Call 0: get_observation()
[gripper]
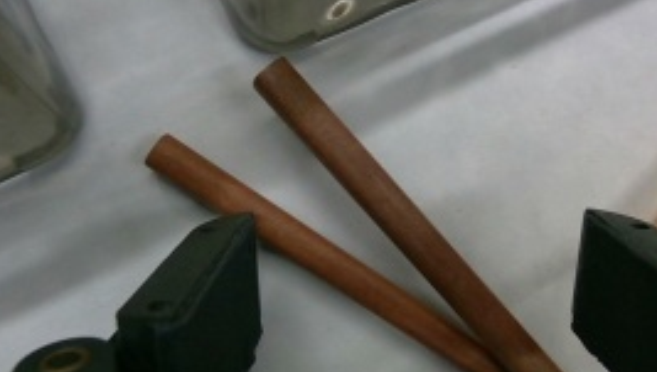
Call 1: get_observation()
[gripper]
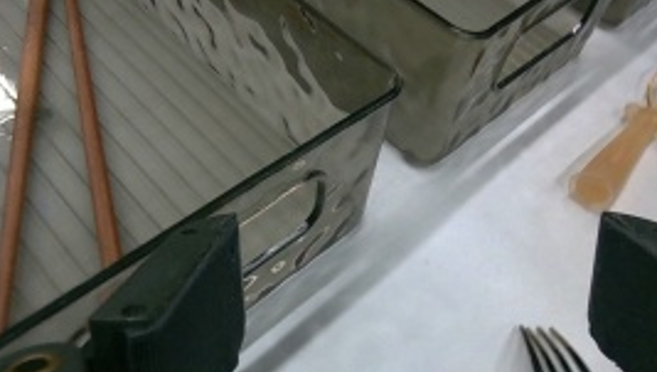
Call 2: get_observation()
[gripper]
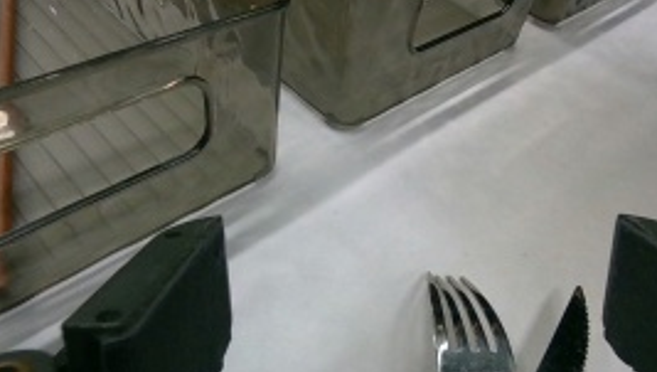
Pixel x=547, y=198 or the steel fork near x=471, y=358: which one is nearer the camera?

the steel fork near x=471, y=358

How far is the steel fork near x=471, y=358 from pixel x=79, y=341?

roughly 12 cm

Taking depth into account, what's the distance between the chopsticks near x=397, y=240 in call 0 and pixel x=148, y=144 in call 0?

Roughly 5 cm in a straight line.

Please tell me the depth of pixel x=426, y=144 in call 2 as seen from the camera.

25 cm, roughly.

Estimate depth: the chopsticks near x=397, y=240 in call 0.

I'd estimate 11 cm.

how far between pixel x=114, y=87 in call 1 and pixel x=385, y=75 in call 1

They're about 15 cm apart.

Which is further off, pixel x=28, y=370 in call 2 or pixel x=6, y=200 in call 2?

Pixel x=6, y=200 in call 2.

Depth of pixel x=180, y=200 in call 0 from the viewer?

It's about 11 cm away.

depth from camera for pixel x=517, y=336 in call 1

I'd say 20 cm.

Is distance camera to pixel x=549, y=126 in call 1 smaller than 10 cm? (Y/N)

N.

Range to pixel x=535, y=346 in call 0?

10 cm, roughly.

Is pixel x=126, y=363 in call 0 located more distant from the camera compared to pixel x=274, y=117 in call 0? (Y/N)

N.

